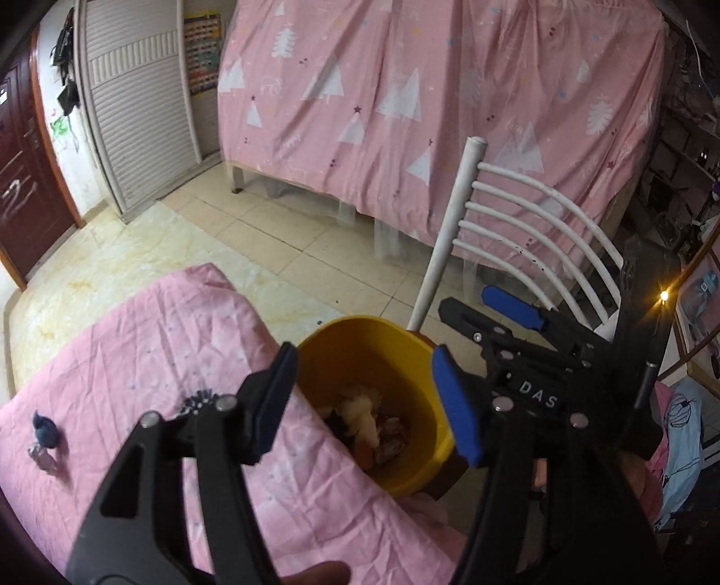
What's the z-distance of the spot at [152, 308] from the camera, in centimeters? About 21.9 cm.
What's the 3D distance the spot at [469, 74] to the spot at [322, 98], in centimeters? Best guess: 62.4 cm.
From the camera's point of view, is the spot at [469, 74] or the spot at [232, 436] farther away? The spot at [469, 74] is further.
